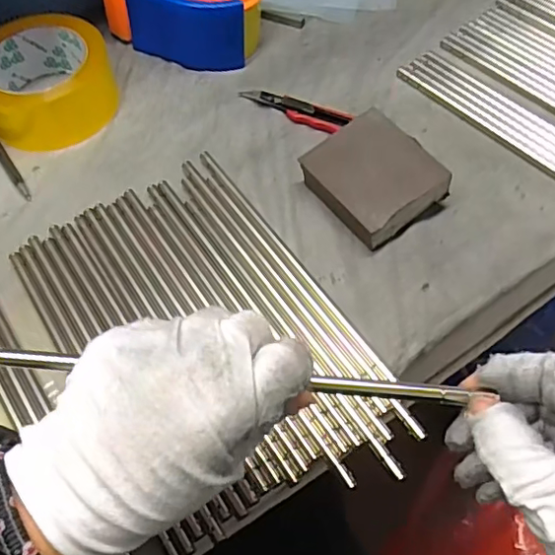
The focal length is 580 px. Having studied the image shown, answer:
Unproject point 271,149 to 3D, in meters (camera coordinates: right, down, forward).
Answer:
(-0.005, -0.097, 0.439)

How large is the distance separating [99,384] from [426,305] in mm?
224

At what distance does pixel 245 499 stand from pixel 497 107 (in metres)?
0.352

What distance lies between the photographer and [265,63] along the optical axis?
19.41 inches

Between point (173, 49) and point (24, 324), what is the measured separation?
266 mm

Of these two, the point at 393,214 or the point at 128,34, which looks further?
the point at 128,34

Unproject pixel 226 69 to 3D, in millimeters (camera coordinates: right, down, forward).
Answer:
(-44, -176, 487)

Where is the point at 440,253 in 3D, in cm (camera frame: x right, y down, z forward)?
(10.9, -1.6, 39.3)

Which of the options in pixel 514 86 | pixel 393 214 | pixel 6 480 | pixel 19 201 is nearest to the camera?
pixel 6 480

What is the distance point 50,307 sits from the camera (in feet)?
1.215

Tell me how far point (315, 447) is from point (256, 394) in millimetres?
120

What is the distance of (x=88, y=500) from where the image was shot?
20.6cm

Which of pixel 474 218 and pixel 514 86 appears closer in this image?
pixel 474 218

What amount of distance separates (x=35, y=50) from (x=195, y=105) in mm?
143

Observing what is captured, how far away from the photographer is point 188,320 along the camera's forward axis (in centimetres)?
23.6

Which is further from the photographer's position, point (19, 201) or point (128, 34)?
point (128, 34)

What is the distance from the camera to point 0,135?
441 mm

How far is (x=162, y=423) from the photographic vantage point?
20.6cm

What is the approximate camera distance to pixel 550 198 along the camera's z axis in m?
0.413

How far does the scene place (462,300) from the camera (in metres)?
0.373

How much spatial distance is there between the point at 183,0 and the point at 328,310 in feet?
0.919

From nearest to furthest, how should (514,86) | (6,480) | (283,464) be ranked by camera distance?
1. (6,480)
2. (283,464)
3. (514,86)

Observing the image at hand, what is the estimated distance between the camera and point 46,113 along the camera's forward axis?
17.02 inches
